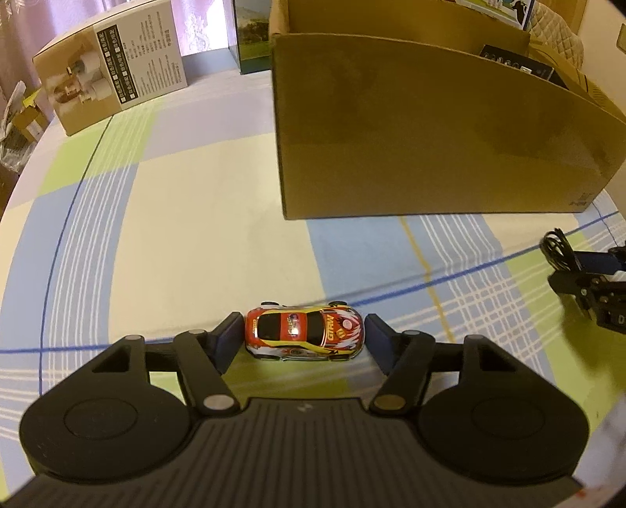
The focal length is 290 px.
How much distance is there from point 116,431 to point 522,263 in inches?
10.07

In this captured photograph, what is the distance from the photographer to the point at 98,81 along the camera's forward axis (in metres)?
0.235

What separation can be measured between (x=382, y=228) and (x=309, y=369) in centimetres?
10.7

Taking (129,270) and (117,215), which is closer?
(129,270)

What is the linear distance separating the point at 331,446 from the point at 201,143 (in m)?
0.262

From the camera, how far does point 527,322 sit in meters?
0.160

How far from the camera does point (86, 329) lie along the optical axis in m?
0.153

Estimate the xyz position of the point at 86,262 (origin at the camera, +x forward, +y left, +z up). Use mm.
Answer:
(179, 169, -10)

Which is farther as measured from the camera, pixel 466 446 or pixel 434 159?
pixel 434 159

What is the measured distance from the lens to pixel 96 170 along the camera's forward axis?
23.2 centimetres

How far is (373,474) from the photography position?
39 millimetres

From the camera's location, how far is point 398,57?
0.326 feet

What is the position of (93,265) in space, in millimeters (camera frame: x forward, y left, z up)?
(179, 161, -12)

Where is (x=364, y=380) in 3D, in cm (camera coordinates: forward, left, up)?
(14.7, -3.3, -7.2)

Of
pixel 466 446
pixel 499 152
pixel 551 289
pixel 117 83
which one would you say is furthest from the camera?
pixel 117 83

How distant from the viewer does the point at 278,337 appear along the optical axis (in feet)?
0.430

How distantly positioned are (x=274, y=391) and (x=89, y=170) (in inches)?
10.74

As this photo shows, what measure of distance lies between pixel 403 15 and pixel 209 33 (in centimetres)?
107.4

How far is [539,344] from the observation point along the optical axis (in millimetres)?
150

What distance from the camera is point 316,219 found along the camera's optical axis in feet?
0.660

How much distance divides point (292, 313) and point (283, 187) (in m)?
0.077

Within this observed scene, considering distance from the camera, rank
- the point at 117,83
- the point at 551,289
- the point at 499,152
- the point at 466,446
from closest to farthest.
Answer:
the point at 466,446, the point at 499,152, the point at 551,289, the point at 117,83

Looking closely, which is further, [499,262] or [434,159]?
[499,262]
